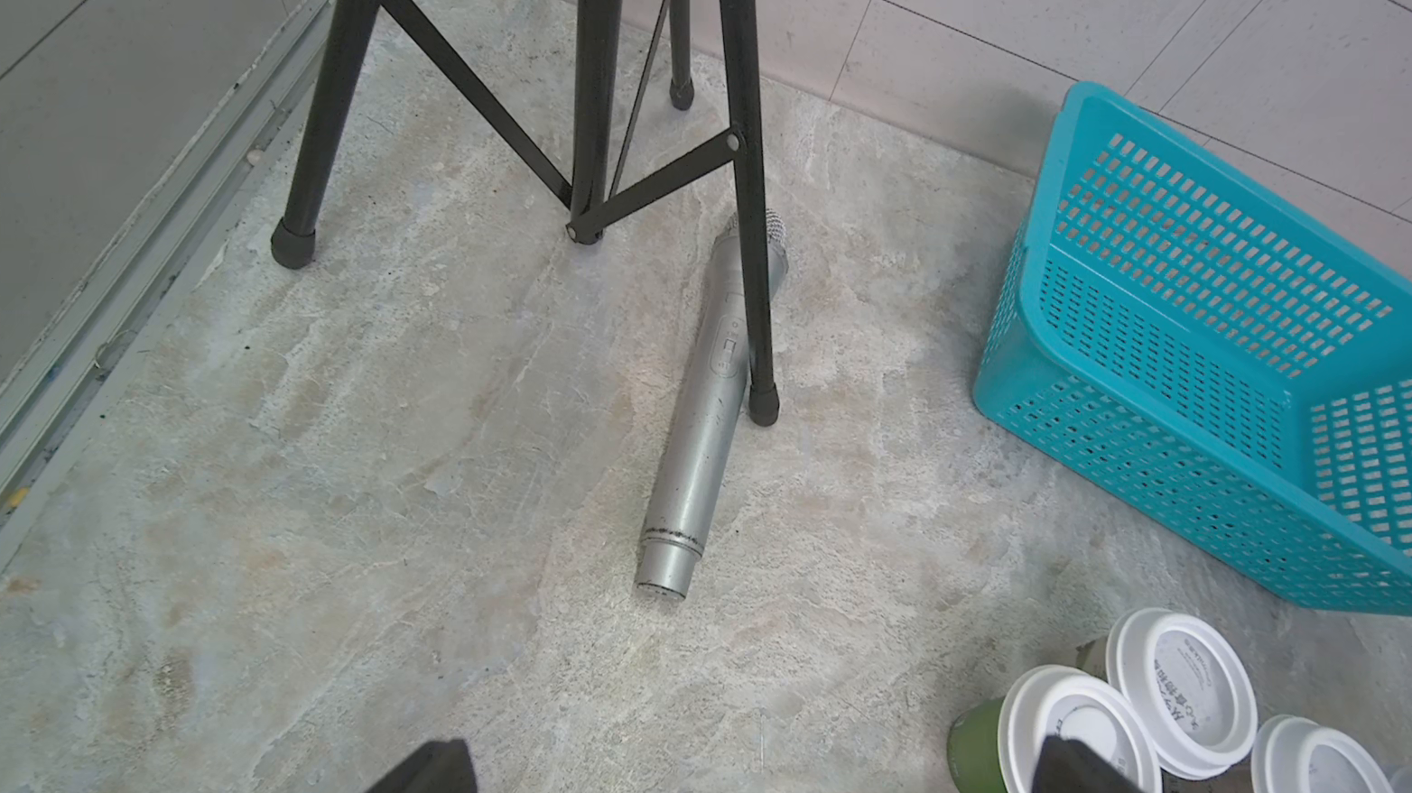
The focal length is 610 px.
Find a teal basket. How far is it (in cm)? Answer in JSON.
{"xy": [1211, 357], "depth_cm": 50.9}
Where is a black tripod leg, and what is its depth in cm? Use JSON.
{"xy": [296, 234], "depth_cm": 30.6}
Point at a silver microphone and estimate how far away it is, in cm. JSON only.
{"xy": [711, 395], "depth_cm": 32.6}
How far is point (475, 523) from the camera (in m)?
0.295
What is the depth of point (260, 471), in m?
0.278
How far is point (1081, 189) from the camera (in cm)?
47.0
